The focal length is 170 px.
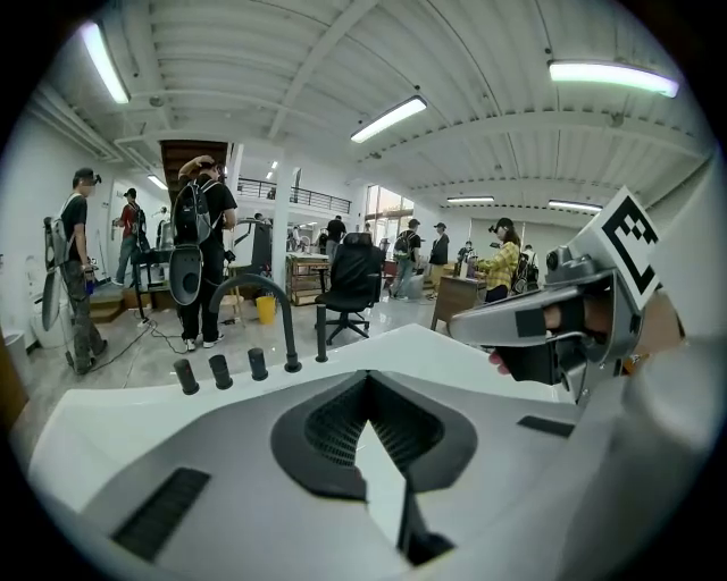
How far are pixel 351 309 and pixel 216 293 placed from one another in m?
1.246

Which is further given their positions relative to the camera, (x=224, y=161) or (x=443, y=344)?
(x=224, y=161)

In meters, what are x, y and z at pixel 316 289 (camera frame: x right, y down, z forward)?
(-0.840, 0.021, 2.890)

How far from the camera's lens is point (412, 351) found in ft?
2.212

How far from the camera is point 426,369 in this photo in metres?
0.569

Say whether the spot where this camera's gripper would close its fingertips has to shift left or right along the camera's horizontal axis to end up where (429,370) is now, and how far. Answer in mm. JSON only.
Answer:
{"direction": "right", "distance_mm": 227}

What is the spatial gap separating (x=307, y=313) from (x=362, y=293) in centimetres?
93.8

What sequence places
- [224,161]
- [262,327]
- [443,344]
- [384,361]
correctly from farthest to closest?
[224,161] > [262,327] > [443,344] > [384,361]

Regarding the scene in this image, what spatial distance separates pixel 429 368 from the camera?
577mm

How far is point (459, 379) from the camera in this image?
0.518m

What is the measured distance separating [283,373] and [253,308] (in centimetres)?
226.0

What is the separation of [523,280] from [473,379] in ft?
5.579

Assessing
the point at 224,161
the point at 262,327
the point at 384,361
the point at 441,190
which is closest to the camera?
the point at 384,361

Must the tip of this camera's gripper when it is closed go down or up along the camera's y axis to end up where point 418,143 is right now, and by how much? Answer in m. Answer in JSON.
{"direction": "up", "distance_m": 2.274}

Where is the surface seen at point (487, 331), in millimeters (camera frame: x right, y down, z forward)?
(90, 32, 108)

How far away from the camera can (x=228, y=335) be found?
1.488 meters

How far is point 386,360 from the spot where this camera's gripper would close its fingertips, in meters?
0.543

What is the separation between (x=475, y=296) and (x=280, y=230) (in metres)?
2.984

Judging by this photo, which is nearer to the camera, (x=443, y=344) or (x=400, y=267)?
(x=443, y=344)

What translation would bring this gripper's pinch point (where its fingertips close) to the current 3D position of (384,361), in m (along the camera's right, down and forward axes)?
(0.063, 0.213, 0.486)

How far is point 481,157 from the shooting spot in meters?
2.179

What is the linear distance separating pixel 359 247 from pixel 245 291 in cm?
199.1

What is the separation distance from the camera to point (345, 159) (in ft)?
9.786

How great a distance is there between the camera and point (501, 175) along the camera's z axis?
250.0 cm

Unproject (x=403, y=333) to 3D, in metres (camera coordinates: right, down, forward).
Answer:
(0.188, 0.216, 0.808)

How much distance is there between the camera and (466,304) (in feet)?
5.849

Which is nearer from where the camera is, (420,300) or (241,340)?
(241,340)
